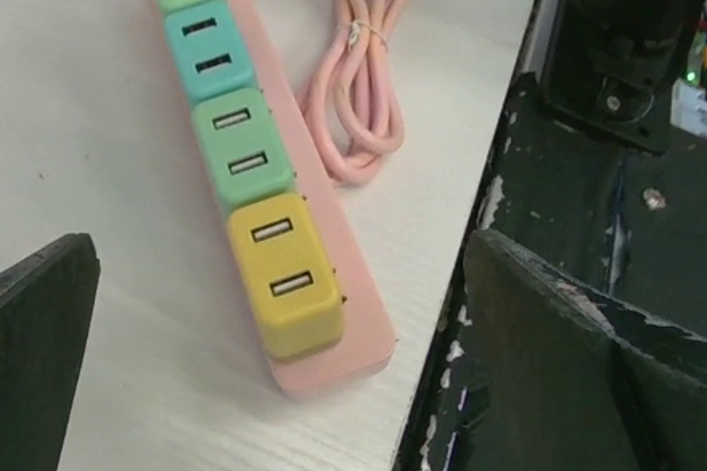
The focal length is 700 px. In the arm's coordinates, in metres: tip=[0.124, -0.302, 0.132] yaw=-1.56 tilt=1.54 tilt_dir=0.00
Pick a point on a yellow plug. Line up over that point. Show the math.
Yellow plug: at (286, 270)
Spot straight below the gripper: (224, 420)
Error right in the image ≈ 0.010 m
Error up in the image ≈ 0.022 m
Image right, in the arm's axes = (cos(yaw), sin(yaw)) = (cos(-1.56), sin(-1.56)) = (0.011, -1.000)
Image up, in the arm's axes = (-sin(yaw), cos(yaw)) = (1.000, 0.011)
Move = error right × image right + error up × image up = 0.010 × (0.011, -1.000) + 0.022 × (1.000, 0.011) = (0.022, -0.010) m
Goal = tip + move = (0.124, -0.302) + (0.022, -0.010) = (0.146, -0.312) m
Distance to move = √(0.022² + (-0.010)²) = 0.024 m
Already lined up (within 0.02 m)? 0.024 ≥ 0.02, so no
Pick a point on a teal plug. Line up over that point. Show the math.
Teal plug: at (206, 53)
Spot straight below the gripper: (224, 420)
Error right in the image ≈ -0.019 m
Error up in the image ≈ 0.102 m
Image right, in the arm's axes = (cos(yaw), sin(yaw)) = (cos(-1.56), sin(-1.56)) = (0.011, -1.000)
Image up, in the arm's axes = (-sin(yaw), cos(yaw)) = (1.000, 0.011)
Move = error right × image right + error up × image up = -0.019 × (0.011, -1.000) + 0.102 × (1.000, 0.011) = (0.102, 0.020) m
Goal = tip + move = (0.124, -0.302) + (0.102, 0.020) = (0.226, -0.282) m
Distance to move = √(0.102² + 0.020²) = 0.104 m
Already lined up (within 0.02 m)? 0.104 ≥ 0.02, so no
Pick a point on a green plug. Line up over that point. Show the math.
Green plug: at (243, 150)
Spot straight below the gripper: (224, 420)
Error right in the image ≈ -0.004 m
Error up in the image ≈ 0.062 m
Image right, in the arm's axes = (cos(yaw), sin(yaw)) = (cos(-1.56), sin(-1.56)) = (0.011, -1.000)
Image up, in the arm's axes = (-sin(yaw), cos(yaw)) = (1.000, 0.011)
Move = error right × image right + error up × image up = -0.004 × (0.011, -1.000) + 0.062 × (1.000, 0.011) = (0.062, 0.005) m
Goal = tip + move = (0.124, -0.302) + (0.062, 0.005) = (0.186, -0.297) m
Distance to move = √(0.062² + 0.005²) = 0.062 m
Already lined up (within 0.02 m)? 0.062 ≥ 0.02, so no
